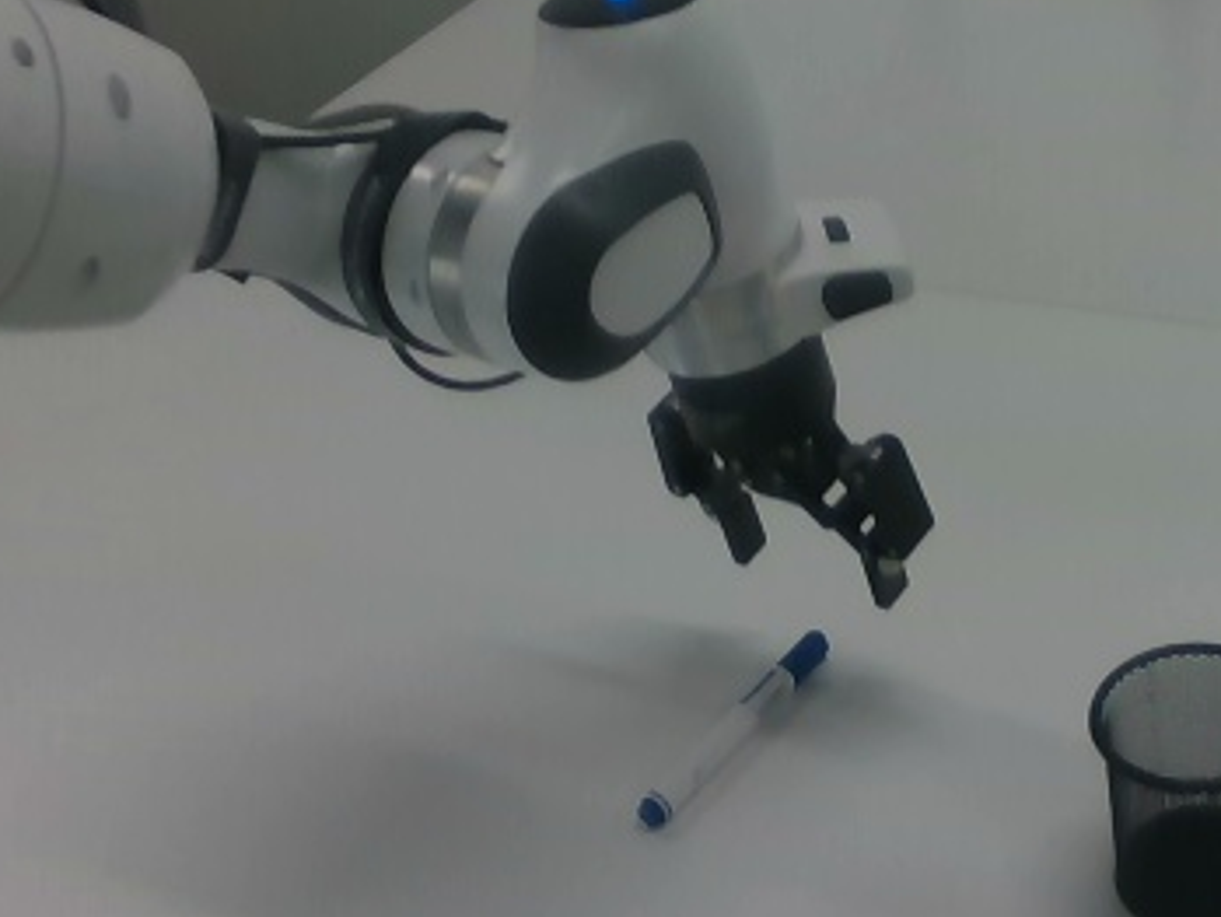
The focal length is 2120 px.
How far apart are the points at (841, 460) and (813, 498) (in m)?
0.03
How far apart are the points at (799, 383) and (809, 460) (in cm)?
4.5
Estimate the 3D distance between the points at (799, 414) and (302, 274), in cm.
23.6
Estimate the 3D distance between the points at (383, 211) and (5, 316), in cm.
22.5
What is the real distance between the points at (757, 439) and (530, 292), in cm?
18.7
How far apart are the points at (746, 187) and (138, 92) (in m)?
0.31
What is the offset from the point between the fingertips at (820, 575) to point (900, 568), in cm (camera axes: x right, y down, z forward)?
4.1, -0.7, -4.5
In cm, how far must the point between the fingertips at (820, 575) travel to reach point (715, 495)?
7.2
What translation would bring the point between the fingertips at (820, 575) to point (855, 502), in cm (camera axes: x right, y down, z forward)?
1.8, -4.1, -6.1
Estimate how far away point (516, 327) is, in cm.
83.5
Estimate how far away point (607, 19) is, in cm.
85.5
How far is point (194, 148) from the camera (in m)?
0.68
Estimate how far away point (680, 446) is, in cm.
107.2
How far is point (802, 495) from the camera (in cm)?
102.0
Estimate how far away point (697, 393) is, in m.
0.98
